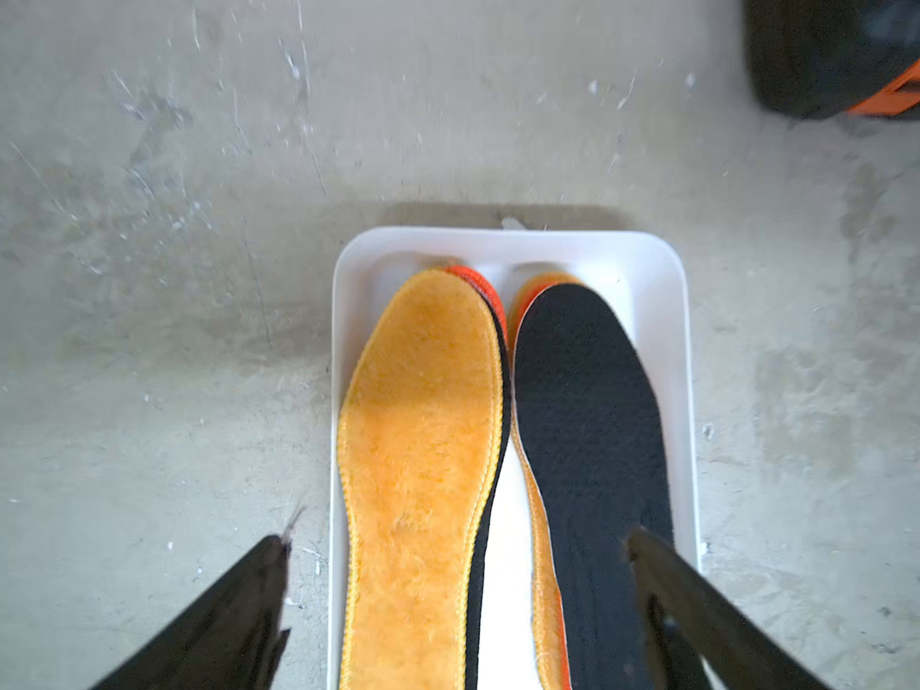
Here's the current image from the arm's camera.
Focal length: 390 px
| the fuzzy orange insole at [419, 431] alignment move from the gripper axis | 2.3 cm left, then 3.7 cm down |
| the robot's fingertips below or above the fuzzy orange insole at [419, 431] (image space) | below |
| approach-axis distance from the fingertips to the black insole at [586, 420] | 10.8 cm |
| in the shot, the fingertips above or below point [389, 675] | above |
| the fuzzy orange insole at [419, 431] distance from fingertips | 10.1 cm |
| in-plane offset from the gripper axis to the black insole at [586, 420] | 6.6 cm right, then 4.4 cm down |
